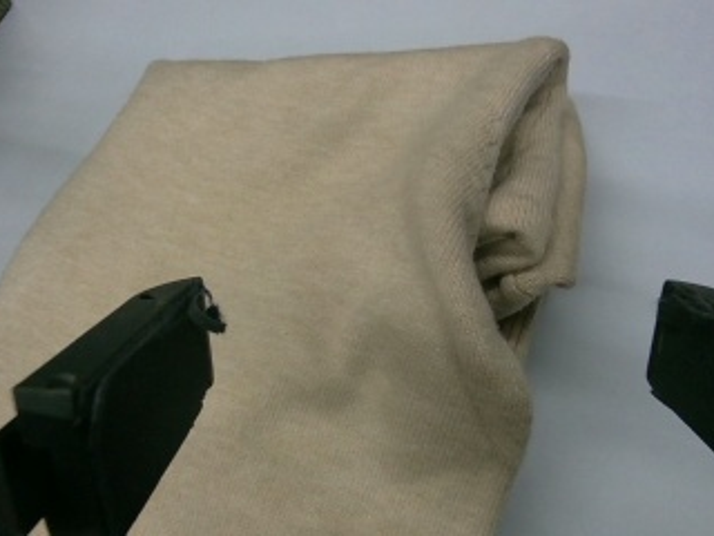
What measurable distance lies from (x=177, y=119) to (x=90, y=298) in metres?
0.081

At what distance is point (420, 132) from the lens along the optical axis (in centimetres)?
16.9

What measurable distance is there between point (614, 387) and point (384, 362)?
9.7 centimetres

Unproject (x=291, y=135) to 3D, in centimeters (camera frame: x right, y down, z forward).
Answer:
(-2.6, -5.2, 19.3)

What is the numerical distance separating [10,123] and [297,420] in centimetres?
28.1

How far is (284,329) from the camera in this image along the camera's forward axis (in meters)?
0.160

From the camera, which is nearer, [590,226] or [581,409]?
[581,409]

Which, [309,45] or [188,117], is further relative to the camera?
[309,45]

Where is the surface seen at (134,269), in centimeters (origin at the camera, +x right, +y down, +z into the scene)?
(-8.3, 0.0, 18.7)

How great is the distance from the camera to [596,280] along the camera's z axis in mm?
192

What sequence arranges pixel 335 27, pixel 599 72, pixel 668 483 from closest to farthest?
pixel 668 483, pixel 599 72, pixel 335 27

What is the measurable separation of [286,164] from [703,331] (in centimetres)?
15.3

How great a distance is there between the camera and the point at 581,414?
0.177m

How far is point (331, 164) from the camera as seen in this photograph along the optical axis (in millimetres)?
189

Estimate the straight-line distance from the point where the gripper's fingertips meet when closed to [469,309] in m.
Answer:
0.018

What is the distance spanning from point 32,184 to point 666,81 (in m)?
0.335

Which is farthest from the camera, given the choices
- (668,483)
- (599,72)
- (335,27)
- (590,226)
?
(335,27)

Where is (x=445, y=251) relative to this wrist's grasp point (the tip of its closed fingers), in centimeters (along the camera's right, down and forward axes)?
(0.8, -1.1, 1.6)

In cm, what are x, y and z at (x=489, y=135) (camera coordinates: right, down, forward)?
(4.0, -4.0, 14.3)

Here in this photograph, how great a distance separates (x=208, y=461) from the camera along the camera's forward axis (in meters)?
0.154

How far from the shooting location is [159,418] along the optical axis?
0.074m

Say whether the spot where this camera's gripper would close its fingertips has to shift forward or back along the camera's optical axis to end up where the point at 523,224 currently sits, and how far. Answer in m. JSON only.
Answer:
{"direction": "forward", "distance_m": 0.028}

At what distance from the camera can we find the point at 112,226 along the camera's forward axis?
7.69 inches

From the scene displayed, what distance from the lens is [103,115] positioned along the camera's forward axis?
290mm

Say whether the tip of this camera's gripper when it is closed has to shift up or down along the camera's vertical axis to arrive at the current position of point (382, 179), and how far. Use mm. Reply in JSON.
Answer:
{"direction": "up", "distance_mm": 38}

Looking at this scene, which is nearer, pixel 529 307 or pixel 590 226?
pixel 529 307

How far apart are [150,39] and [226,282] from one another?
0.207 metres
